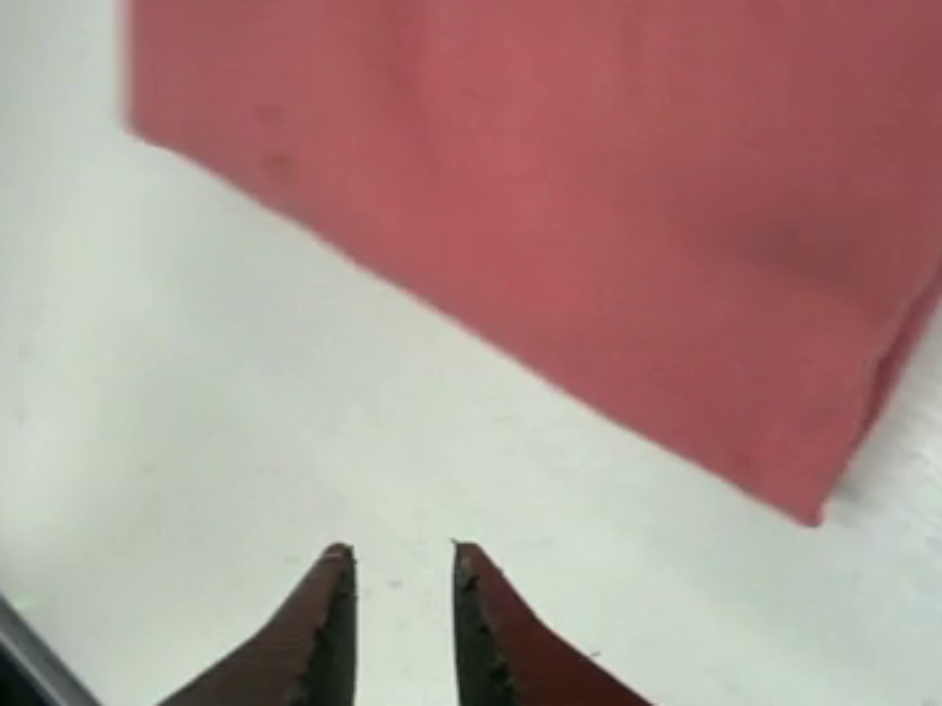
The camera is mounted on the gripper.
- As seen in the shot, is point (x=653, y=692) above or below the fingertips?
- below
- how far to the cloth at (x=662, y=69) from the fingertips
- 140 millimeters
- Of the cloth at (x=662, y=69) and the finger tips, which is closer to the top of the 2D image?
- the cloth at (x=662, y=69)
